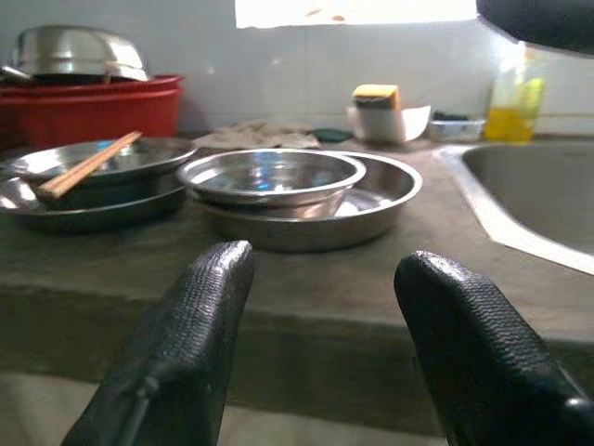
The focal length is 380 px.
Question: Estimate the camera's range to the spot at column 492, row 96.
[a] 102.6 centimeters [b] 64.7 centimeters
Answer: b

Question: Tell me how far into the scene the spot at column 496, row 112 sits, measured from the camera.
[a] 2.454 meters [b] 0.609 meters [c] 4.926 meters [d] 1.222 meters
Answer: b

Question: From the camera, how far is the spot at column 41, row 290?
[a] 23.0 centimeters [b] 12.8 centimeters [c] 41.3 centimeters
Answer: a

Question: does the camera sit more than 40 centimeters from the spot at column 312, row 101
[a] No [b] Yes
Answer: b

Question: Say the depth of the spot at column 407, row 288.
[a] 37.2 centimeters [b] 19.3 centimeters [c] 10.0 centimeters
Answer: c

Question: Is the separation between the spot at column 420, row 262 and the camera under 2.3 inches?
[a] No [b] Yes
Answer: a

